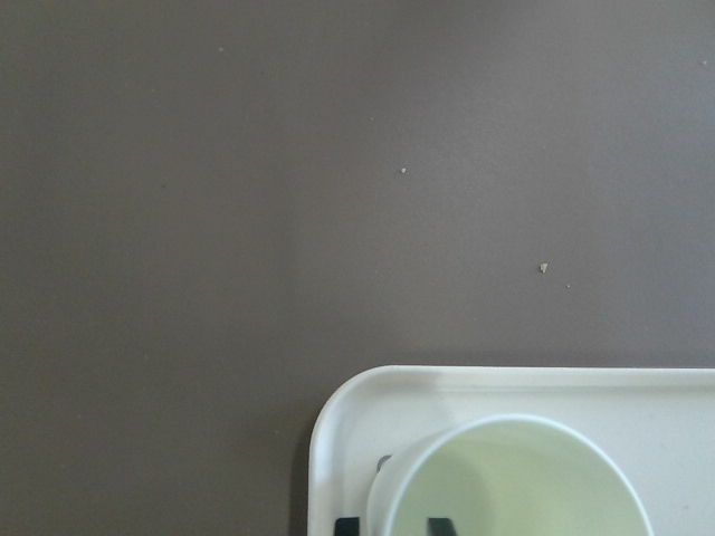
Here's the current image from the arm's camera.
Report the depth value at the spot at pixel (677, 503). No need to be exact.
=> ~24 cm
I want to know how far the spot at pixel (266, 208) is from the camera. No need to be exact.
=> ~23 cm
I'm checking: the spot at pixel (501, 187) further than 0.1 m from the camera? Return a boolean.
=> true
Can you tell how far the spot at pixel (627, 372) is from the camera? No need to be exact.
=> ~24 cm
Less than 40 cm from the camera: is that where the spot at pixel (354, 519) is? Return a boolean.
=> true
